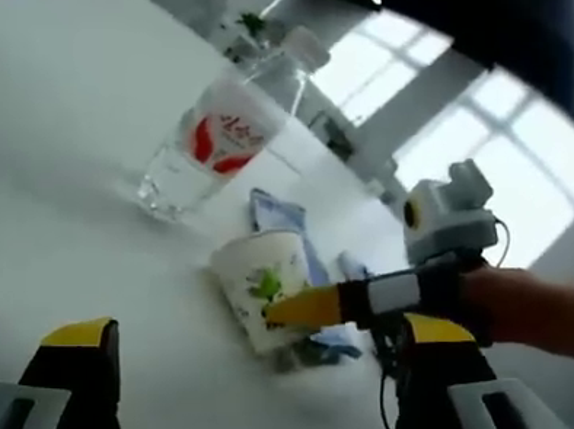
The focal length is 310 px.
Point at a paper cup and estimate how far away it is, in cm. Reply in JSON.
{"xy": [261, 268], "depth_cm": 21.1}
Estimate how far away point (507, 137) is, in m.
2.017
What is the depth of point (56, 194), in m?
0.171
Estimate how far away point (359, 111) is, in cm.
337.2
